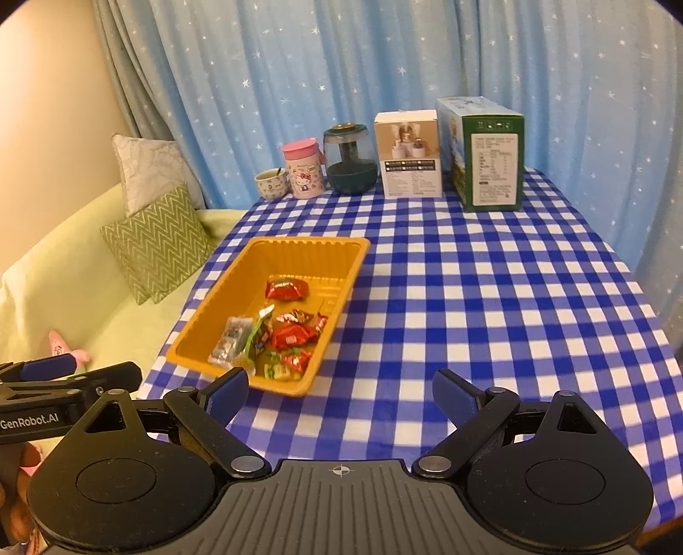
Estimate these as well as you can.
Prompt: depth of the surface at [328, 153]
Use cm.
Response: The camera is 72 cm from the surface at [328, 153].

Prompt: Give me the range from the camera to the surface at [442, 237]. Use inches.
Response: 22 in from the camera.

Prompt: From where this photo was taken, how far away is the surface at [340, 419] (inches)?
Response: Somewhere near 13 in.

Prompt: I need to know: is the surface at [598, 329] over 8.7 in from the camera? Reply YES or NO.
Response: YES

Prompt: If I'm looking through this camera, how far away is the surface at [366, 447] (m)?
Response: I'd estimate 0.31 m.

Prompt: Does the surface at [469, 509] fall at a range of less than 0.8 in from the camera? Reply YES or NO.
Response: NO

